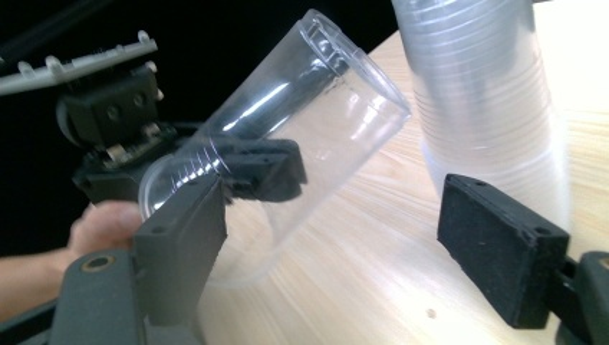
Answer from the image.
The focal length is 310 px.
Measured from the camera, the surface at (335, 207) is 33.8 cm away.
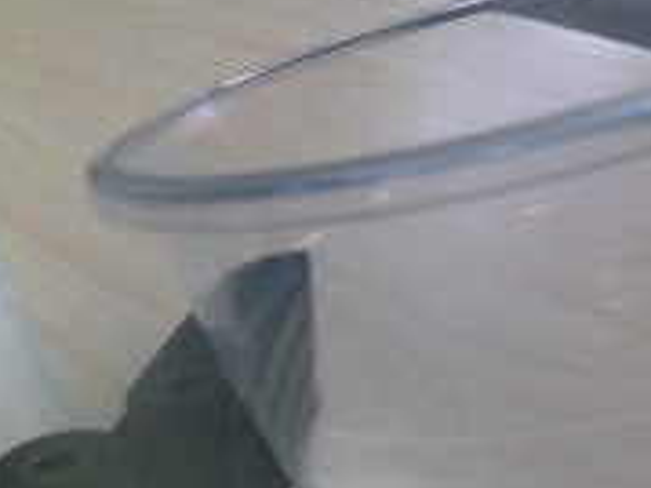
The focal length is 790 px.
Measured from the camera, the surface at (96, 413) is 26.4 cm away.
